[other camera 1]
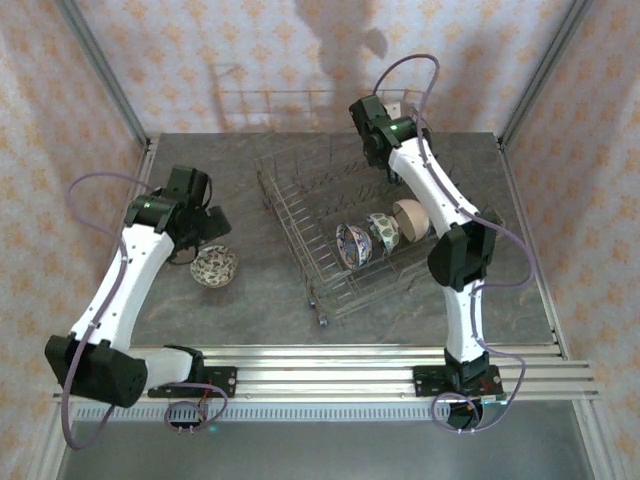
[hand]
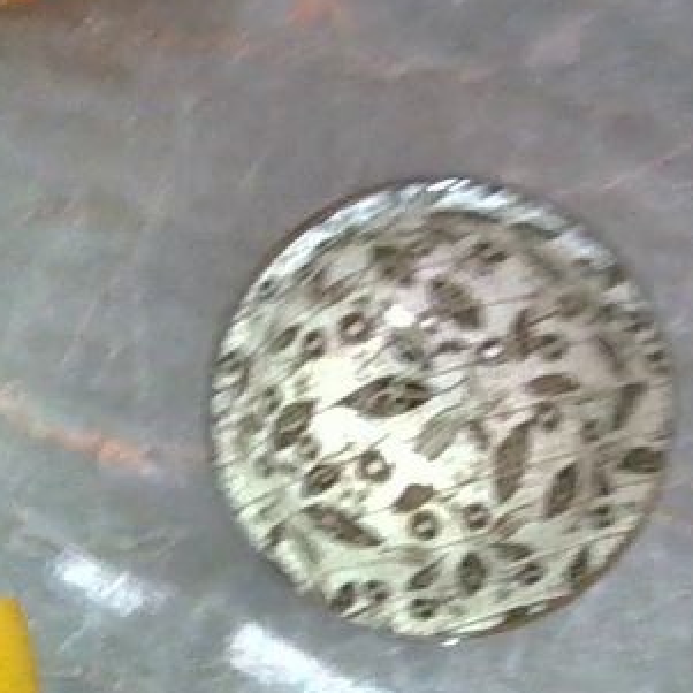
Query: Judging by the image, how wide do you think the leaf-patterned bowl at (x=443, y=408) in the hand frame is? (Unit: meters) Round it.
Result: 0.12 m
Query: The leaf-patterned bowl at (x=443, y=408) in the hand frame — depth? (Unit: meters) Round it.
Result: 0.28 m
